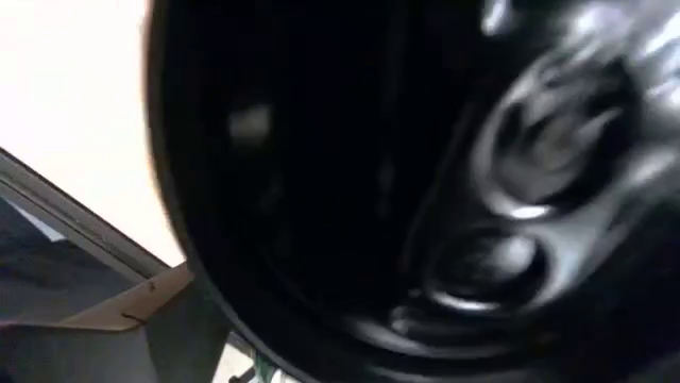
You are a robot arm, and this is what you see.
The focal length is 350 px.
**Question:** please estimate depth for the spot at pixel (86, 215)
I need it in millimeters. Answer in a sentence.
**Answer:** Judging by eye, the spot at pixel (86, 215) is 179 millimetres from the camera.

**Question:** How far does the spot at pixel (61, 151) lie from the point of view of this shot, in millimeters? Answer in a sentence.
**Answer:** The spot at pixel (61, 151) appears at a camera distance of 168 millimetres.

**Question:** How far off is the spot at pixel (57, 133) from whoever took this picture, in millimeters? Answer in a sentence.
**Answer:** The scene depth at the spot at pixel (57, 133) is 165 millimetres.

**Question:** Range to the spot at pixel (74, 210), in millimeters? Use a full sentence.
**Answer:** The camera's distance to the spot at pixel (74, 210) comes out to 178 millimetres.

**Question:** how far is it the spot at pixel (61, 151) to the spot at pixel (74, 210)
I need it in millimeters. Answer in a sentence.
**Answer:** The distance separating the spot at pixel (61, 151) and the spot at pixel (74, 210) is roughly 31 millimetres.

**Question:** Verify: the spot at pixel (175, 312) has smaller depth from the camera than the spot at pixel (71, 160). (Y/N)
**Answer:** Y

